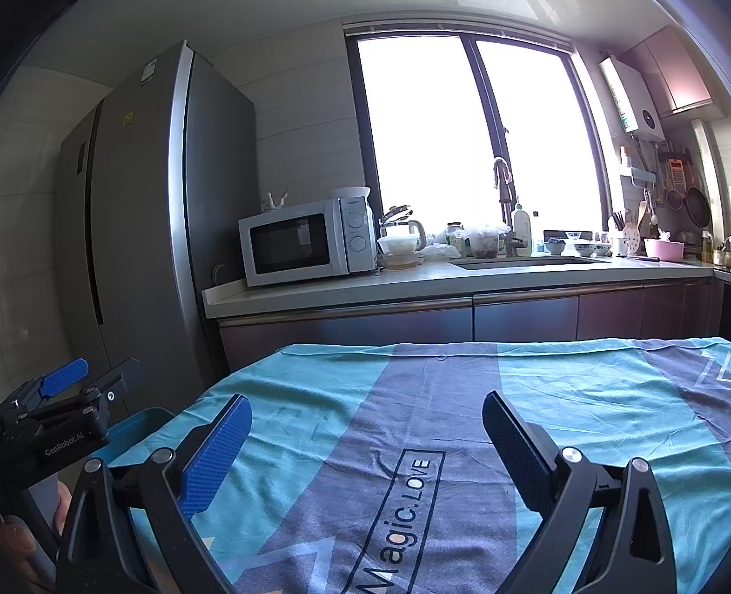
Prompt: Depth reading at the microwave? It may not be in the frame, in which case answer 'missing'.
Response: 89.9 cm

